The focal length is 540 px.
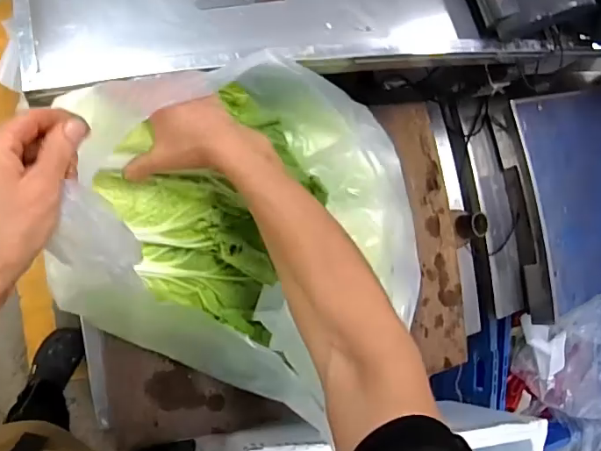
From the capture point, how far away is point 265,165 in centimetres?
44.2

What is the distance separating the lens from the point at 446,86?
1.11 meters

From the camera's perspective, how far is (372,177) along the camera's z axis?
0.59 meters

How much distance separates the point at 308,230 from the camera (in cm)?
41.2

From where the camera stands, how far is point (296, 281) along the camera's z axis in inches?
16.17

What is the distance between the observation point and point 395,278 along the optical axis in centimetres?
61.6

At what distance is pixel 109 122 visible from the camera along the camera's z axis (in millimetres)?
421

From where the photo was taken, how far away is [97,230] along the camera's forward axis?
1.064 ft

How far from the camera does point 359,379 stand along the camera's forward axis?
380mm

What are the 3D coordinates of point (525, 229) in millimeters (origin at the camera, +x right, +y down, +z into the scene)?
(502, 15, 1112)

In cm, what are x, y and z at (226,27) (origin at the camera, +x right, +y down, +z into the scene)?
(-7.5, -22.3, 58.5)

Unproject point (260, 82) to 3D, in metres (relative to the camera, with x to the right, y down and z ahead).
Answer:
(-0.038, -0.148, 0.555)
